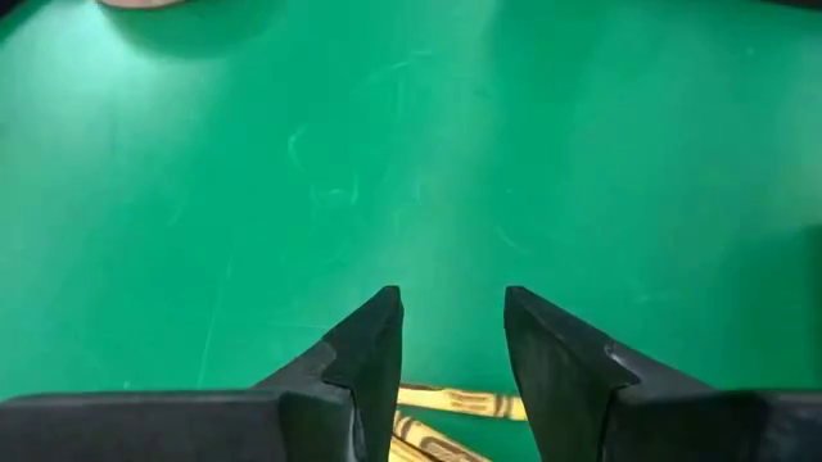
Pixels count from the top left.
jaw alignment to the yellow crayon near (480, 403)	0.6 inches right; 2.5 inches down
TCP approach offset of the yellow crayon near (480, 403)	1.4 inches
